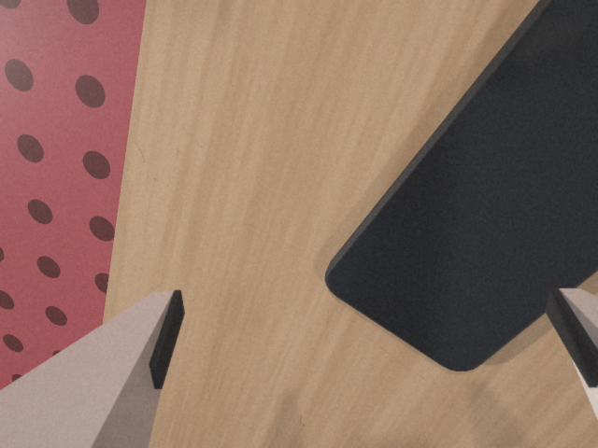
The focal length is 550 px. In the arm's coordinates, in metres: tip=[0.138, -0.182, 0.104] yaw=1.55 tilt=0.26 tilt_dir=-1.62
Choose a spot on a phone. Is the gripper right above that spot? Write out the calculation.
Phone: at (490, 201)
Spot straight below the gripper: (416, 120)
Gap right in the picture ≈ 0.029 m
Gap up in the picture ≈ -0.024 m
Picture right, in the arm's axes = (cos(yaw), sin(yaw)) = (cos(1.55), sin(1.55)) = (0.021, 1.000)
Picture up, in the arm's axes = (-sin(yaw), cos(yaw)) = (-1.000, 0.021)
Move = gap right * picture right + gap up * picture up = 0.029 * (0.021, 1.000) + (-0.024) * (-1.000, 0.021) = (0.025, 0.028) m
Goal = tip + move = (0.138, -0.182) + (0.025, 0.028) = (0.163, -0.154) m
Distance to move = sqrt(0.025^2 + 0.028^2) = 0.038 m
Lined up (within 0.02 m)? 0.038 >= 0.02, so no
